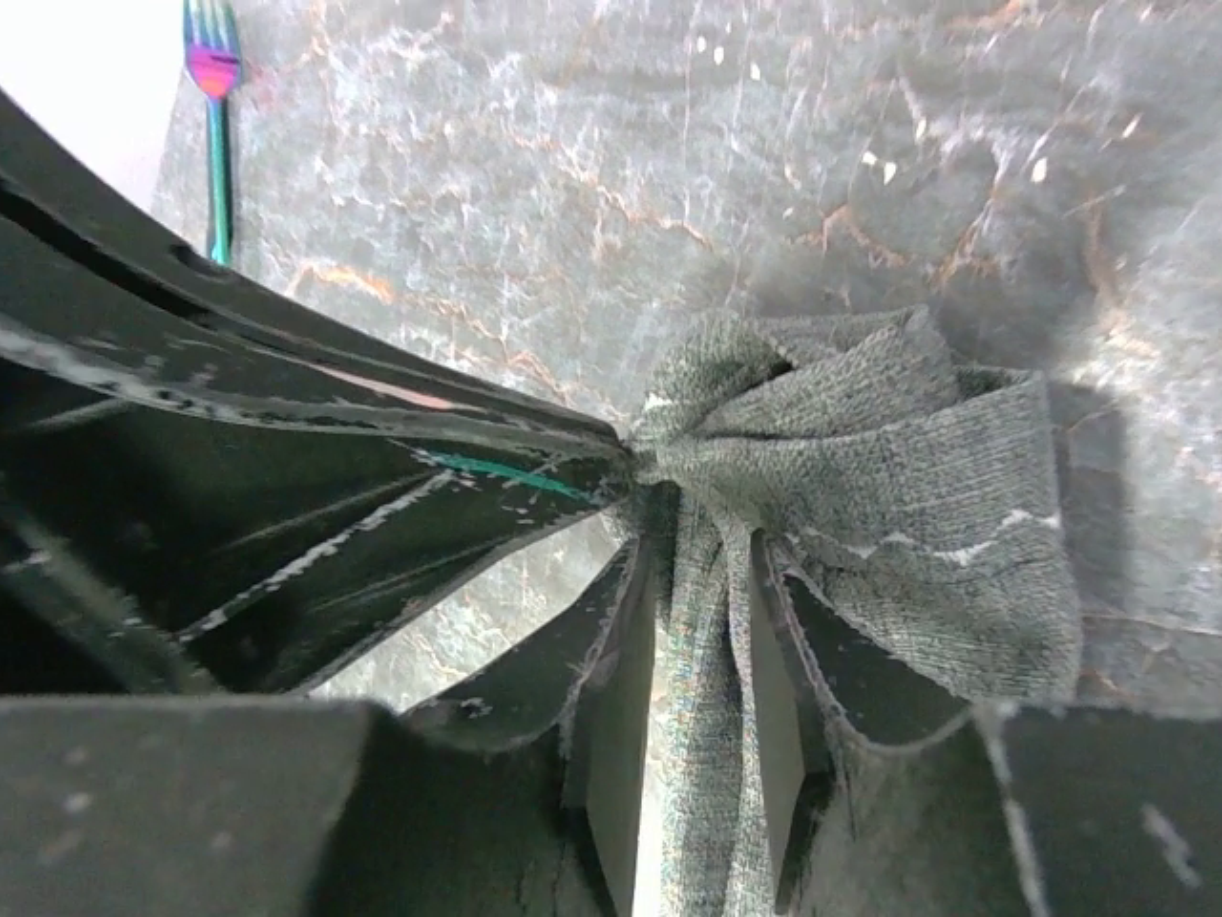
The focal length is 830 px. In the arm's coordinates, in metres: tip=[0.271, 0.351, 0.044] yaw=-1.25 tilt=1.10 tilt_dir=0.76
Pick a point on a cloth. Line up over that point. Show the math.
Cloth: at (835, 440)
Spot straight below the gripper: (819, 545)
Offset right in the image ~ 0.027 m
Offset up in the image ~ 0.020 m
Image right, in the arm's axes = (cos(yaw), sin(yaw)) = (cos(-1.25), sin(-1.25)) = (0.315, -0.949)
Image up, in the arm's axes = (-sin(yaw), cos(yaw)) = (0.949, 0.315)
Move = offset right * image right + offset up * image up = 0.027 * (0.315, -0.949) + 0.020 * (0.949, 0.315) = (0.027, -0.019) m
New position = tip + move = (0.271, 0.351) + (0.027, -0.019) = (0.298, 0.332) m
Length of the move = sqrt(0.027**2 + (-0.019)**2) = 0.033 m
Lined up before the move (within 0.02 m)? 0.033 >= 0.02, so no
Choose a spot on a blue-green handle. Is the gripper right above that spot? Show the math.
Blue-green handle: at (216, 104)
Spot straight below the gripper: (819, 545)
Offset right in the image ~ -0.348 m
Offset up in the image ~ 0.207 m
Image right, in the arm's axes = (cos(yaw), sin(yaw)) = (cos(-1.25), sin(-1.25)) = (0.315, -0.949)
Image up, in the arm's axes = (-sin(yaw), cos(yaw)) = (0.949, 0.315)
Move = offset right * image right + offset up * image up = -0.348 * (0.315, -0.949) + 0.207 * (0.949, 0.315) = (0.087, 0.395) m
New position = tip + move = (0.271, 0.351) + (0.087, 0.395) = (0.358, 0.746) m
Length of the move = sqrt(0.087**2 + 0.395**2) = 0.404 m
Lined up (within 0.02 m)? 0.404 >= 0.02, so no
